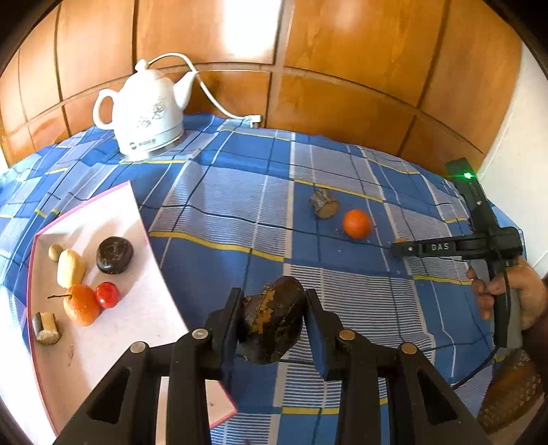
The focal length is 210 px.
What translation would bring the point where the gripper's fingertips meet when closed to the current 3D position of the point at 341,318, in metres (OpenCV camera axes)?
(0.068, 0.044, 0.059)

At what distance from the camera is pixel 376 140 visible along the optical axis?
47.9 centimetres

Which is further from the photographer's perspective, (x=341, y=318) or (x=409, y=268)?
(x=409, y=268)

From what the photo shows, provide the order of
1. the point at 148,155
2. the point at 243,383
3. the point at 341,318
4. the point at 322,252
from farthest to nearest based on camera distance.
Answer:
1. the point at 148,155
2. the point at 322,252
3. the point at 341,318
4. the point at 243,383

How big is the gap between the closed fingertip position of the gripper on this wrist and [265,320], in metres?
0.040

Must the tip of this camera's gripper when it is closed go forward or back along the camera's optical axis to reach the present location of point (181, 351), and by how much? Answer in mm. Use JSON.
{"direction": "back", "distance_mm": 66}

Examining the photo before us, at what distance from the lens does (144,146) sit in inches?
12.31

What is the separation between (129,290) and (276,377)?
161 mm

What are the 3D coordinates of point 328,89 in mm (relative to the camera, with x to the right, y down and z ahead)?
(134, -353, 396)

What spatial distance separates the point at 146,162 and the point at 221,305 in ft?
0.999

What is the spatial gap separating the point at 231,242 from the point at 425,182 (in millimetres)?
478

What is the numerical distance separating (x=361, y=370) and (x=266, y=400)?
0.120m

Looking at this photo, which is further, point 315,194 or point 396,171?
point 396,171

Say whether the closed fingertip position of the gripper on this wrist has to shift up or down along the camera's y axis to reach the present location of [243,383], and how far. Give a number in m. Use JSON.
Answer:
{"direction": "down", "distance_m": 0.081}

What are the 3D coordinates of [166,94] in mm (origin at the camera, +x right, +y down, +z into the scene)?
(-191, -259, 278)

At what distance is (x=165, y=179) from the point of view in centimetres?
28.9

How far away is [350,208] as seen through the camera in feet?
1.001

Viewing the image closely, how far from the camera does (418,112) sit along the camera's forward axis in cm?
38.9

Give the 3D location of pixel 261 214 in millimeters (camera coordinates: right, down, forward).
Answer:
(-14, -30, 266)

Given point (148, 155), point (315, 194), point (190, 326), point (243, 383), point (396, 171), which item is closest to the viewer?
point (243, 383)

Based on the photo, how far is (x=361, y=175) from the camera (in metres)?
0.376

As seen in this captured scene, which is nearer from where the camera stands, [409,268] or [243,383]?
[243,383]

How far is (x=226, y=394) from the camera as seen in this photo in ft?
0.357

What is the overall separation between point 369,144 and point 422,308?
0.456 m

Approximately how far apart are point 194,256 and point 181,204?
0.083m

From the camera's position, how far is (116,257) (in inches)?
6.61

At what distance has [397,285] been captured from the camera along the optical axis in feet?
0.733
